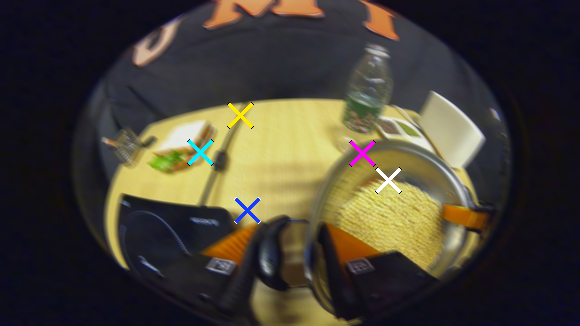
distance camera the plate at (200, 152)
10.0 in
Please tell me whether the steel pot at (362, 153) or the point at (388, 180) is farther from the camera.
The point at (388, 180)
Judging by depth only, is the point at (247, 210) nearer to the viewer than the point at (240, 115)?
Yes
